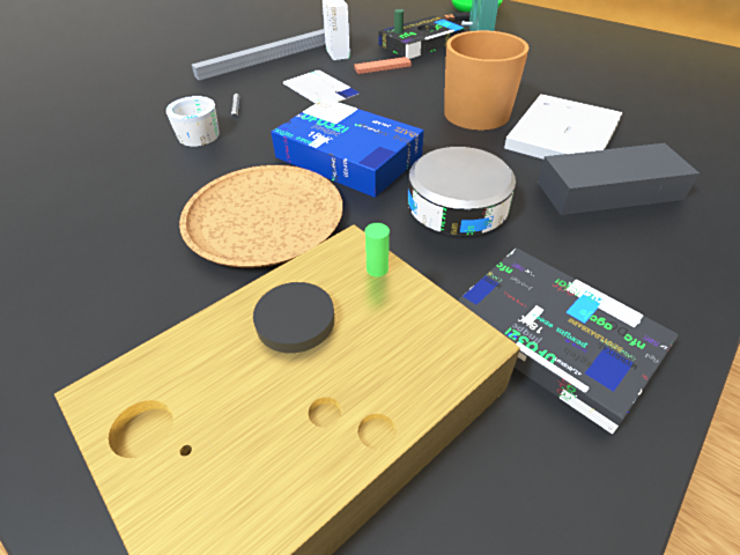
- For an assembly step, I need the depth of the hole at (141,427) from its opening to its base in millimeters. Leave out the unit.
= 9
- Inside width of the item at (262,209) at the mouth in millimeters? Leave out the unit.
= 123
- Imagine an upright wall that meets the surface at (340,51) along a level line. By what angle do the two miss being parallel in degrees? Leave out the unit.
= 0
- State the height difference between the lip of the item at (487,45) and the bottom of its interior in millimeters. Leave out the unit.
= 69
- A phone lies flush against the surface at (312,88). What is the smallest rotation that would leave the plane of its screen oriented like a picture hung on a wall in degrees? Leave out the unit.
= 90
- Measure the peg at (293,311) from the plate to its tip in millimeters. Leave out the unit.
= 8
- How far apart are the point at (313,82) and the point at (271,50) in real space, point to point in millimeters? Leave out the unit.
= 98
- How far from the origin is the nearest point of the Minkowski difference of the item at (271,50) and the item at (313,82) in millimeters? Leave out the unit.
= 69
